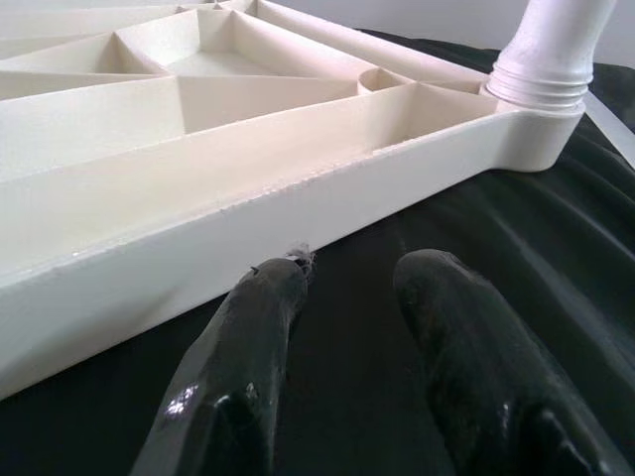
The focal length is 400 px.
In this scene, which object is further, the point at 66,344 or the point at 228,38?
the point at 228,38

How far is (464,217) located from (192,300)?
0.404ft

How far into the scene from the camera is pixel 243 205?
0.118 meters

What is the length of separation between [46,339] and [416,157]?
0.137 meters

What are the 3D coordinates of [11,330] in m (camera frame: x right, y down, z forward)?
(-0.074, 0.024, 0.096)

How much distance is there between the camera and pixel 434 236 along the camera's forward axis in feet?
0.564

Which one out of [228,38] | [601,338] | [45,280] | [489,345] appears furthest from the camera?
[228,38]

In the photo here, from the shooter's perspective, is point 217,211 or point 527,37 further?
point 527,37

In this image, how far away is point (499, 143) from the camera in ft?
0.660

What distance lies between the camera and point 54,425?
0.329 ft

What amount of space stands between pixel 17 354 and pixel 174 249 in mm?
45

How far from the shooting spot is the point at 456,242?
0.554ft

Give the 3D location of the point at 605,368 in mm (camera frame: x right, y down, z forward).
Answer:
(88, 41, 121)

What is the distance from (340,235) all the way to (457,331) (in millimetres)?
95

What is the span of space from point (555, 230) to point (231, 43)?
0.958 feet

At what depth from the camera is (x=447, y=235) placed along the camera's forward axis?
173 millimetres

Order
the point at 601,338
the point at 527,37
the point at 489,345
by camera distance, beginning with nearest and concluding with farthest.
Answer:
the point at 489,345 → the point at 601,338 → the point at 527,37

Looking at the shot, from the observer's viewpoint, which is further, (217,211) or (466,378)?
(217,211)

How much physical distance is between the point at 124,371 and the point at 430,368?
0.086 m

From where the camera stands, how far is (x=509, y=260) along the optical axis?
0.160 metres

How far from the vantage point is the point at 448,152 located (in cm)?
17.6

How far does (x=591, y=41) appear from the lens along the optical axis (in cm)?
18.4

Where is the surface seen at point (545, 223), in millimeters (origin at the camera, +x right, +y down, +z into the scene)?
(103, -4, 180)
